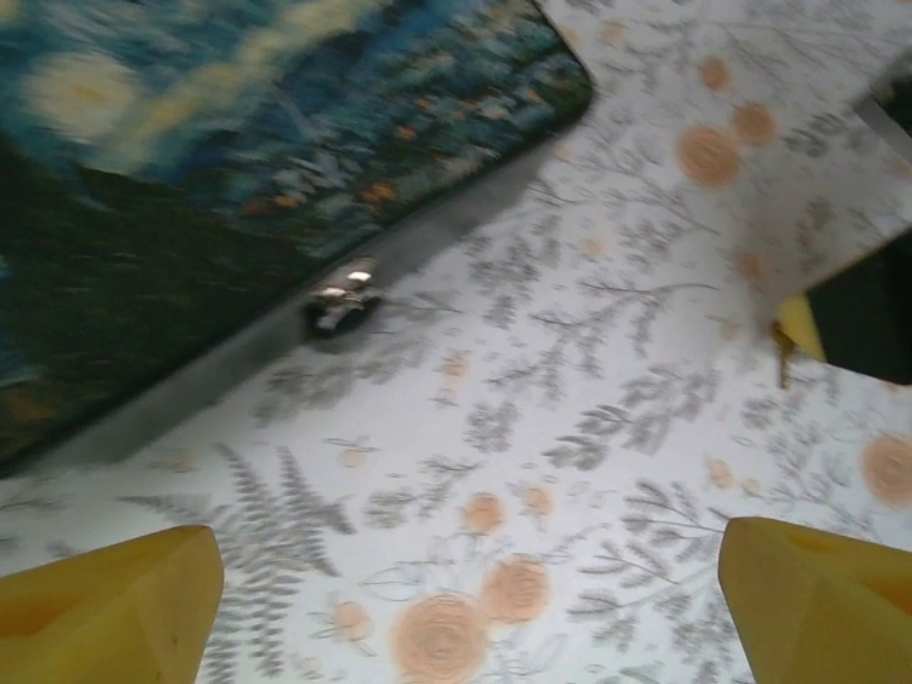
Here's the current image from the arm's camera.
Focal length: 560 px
What's the horizontal offset of the starry-night lid seen at (214,171) from the tool tip in this view, in centimetres? Roughly is fine. Use signs: + is right. -8
What is the projected distance from the fingertips to the starry-night lid seen at (214,171) along the approach direction, in centimetres? Roughly is fine. 11
From the camera's perspective on the wrist, up or down to point at the starry-night lid seen at (214,171)? up
